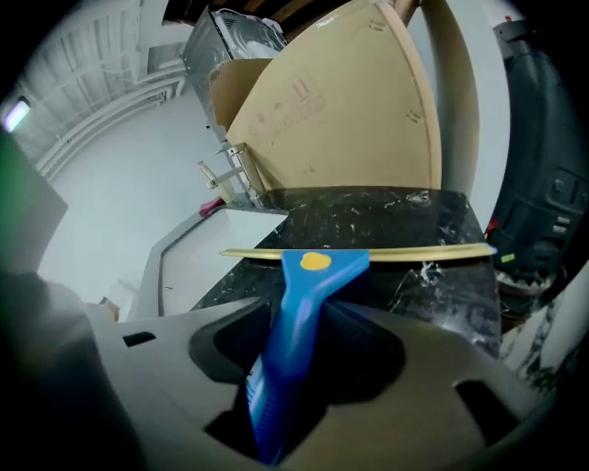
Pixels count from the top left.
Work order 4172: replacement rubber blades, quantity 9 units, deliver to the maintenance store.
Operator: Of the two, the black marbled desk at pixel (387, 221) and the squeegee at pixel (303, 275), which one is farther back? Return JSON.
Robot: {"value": "black marbled desk"}
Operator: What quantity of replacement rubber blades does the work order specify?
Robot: 9 units
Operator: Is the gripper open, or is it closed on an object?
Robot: The gripper is closed around a blue handle.
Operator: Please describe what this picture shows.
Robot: A wide-angle view shows a gripper holding a blue squeegee-like tool over a dark marbled surface, with a large cardboard box behind it and a white wall to the left.
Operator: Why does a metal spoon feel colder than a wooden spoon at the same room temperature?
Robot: Metal conducts heat away from the hand more quickly than wood does.
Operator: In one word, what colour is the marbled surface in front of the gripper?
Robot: Black
